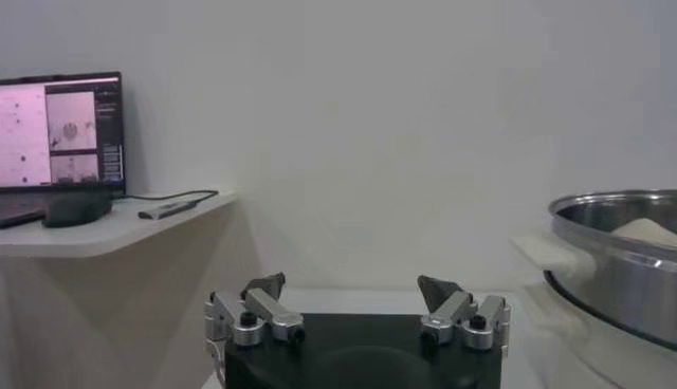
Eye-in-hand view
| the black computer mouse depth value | 49.0 centimeters |
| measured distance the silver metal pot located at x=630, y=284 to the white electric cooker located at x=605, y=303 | 3.0 centimeters |
